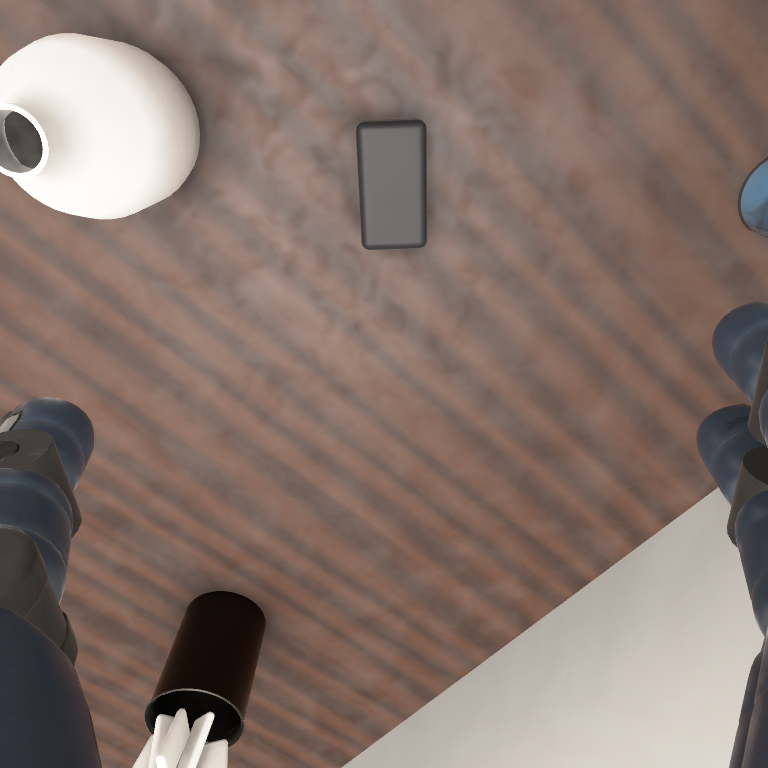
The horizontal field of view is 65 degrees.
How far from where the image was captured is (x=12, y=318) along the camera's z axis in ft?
1.683

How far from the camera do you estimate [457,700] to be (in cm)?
113.6

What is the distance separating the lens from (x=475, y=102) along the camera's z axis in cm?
43.7

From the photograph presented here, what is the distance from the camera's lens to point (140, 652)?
69.2cm

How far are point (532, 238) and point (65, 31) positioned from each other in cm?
37.2

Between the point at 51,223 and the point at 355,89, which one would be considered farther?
the point at 51,223

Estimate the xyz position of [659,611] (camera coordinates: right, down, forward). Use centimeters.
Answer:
(42.0, 34.7, 91.0)

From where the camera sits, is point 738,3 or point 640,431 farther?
point 640,431

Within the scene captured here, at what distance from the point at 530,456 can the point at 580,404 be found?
2.72 inches

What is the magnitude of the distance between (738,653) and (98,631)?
0.798 meters

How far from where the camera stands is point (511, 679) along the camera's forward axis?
1061mm

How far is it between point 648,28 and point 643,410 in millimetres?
308

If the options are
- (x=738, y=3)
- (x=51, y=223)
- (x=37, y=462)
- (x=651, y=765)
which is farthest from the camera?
(x=651, y=765)

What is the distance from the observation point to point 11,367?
53.4cm

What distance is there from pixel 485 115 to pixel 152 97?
231 millimetres

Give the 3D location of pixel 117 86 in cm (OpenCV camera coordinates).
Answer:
(-15.4, -17.2, 34.5)

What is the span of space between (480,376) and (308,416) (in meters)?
0.162

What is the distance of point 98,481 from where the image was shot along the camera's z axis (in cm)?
58.7

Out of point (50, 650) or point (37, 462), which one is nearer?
point (50, 650)

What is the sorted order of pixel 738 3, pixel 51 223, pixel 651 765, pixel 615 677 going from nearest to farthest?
pixel 738 3 → pixel 51 223 → pixel 651 765 → pixel 615 677

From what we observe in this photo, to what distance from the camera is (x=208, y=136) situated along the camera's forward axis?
1.471ft

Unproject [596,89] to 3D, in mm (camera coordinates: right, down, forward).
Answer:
(154, -214, 433)

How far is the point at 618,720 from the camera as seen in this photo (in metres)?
0.855
